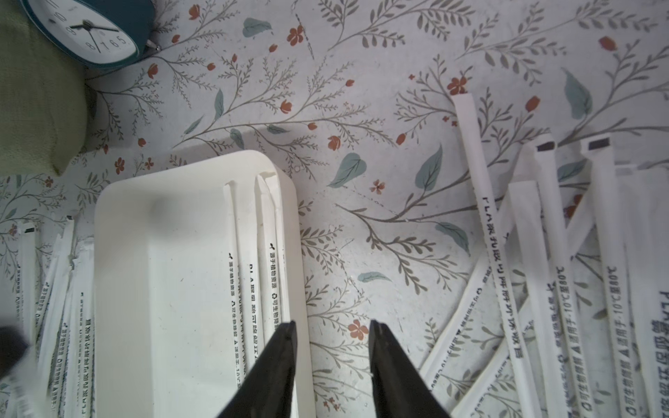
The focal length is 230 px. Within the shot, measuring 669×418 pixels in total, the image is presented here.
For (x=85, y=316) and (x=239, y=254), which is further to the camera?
(x=85, y=316)

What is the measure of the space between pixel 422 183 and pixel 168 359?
0.902 feet

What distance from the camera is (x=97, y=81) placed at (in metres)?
0.29

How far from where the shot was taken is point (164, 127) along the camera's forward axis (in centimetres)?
25.0

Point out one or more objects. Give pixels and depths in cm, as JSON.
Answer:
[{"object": "floral-print table cover", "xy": [361, 109], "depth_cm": 18.9}]

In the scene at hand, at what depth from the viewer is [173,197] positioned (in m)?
0.23

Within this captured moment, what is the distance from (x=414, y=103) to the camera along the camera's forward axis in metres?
0.18

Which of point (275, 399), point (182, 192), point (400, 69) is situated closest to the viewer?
point (275, 399)

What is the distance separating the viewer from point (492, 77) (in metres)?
0.16

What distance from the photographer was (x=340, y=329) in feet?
0.60

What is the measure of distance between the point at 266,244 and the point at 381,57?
0.17 m

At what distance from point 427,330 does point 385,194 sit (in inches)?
3.75

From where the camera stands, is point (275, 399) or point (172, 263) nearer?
point (275, 399)

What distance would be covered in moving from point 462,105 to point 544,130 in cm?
5.4

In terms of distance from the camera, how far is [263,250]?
20.5 cm

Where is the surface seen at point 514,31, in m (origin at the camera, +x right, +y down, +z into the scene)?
(0.127, -0.113, 0.162)

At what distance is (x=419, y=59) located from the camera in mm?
179

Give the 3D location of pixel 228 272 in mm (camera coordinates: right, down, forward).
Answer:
(-94, 57, 213)
